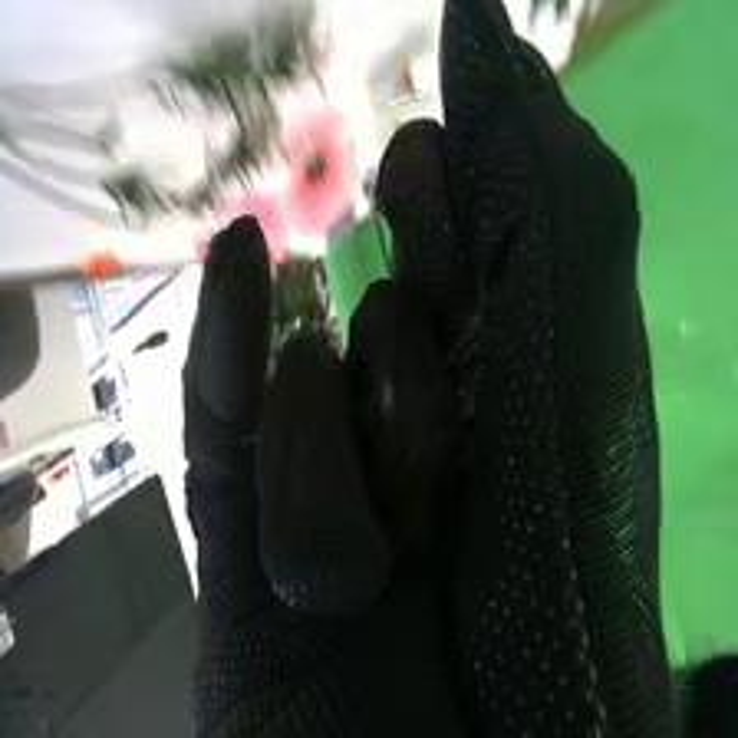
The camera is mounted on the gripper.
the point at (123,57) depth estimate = 5 inches
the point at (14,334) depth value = 34 inches
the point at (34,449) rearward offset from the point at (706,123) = 4 inches
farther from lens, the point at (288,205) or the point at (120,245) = The point at (288,205)
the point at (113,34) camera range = 4 inches
